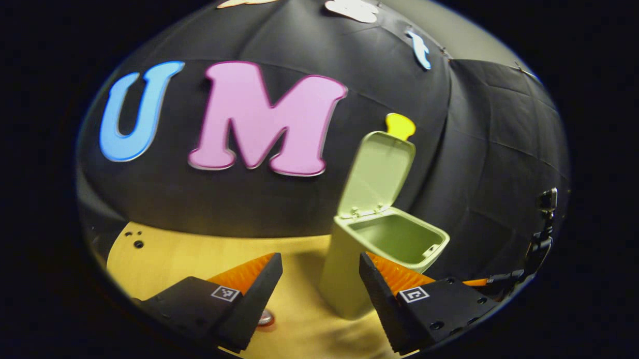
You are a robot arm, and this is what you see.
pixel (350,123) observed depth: 16.8 in.
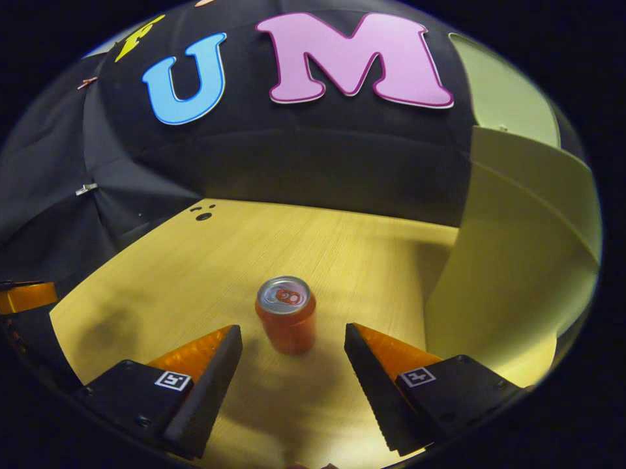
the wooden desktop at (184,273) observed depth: 14.7 in.
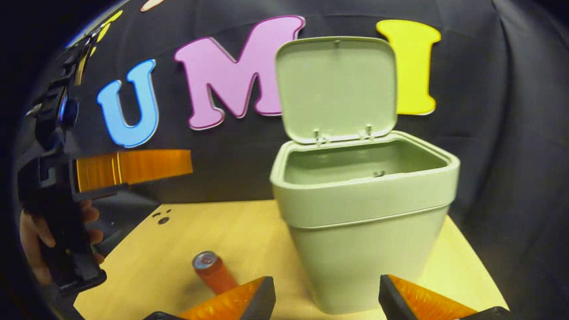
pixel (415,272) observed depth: 8.3 in.
